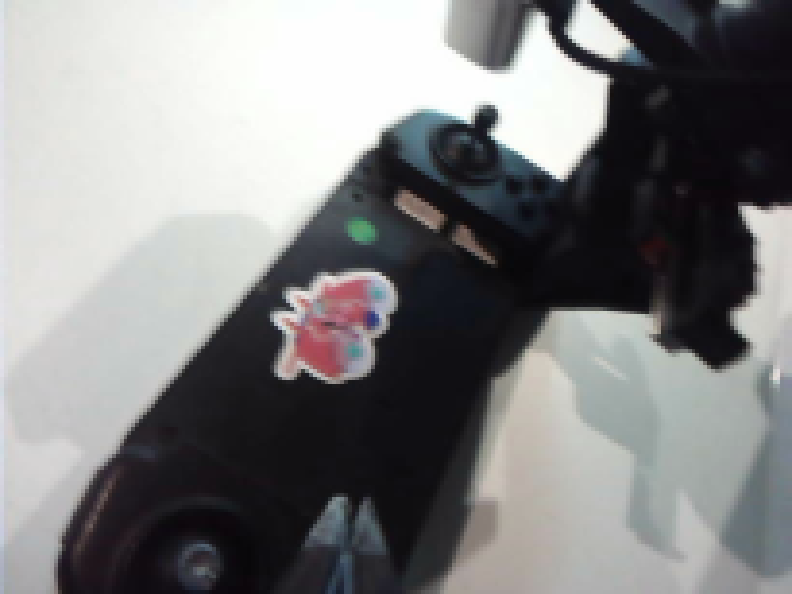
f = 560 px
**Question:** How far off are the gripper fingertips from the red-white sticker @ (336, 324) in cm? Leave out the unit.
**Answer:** 8.8

